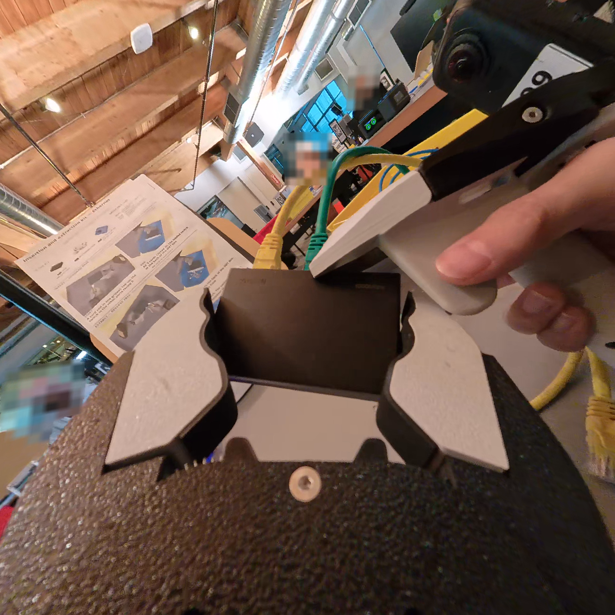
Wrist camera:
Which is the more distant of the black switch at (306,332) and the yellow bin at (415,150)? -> The yellow bin
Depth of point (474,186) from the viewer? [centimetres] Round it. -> 10 centimetres
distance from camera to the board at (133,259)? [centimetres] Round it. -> 51 centimetres
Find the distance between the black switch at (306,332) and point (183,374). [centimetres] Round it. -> 5 centimetres
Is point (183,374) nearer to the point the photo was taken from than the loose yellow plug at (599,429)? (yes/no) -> Yes
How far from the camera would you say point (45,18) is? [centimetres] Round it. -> 232 centimetres
